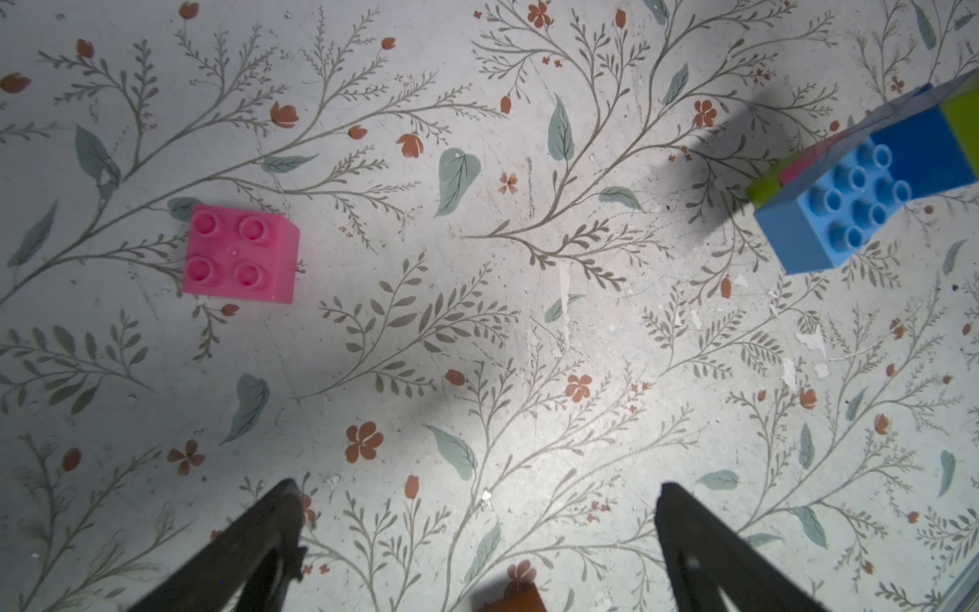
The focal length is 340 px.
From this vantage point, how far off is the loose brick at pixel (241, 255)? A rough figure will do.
13 cm
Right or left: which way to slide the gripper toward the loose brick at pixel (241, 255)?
left
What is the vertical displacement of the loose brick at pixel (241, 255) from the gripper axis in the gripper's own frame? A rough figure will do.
up by 5 cm
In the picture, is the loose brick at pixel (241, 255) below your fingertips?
no
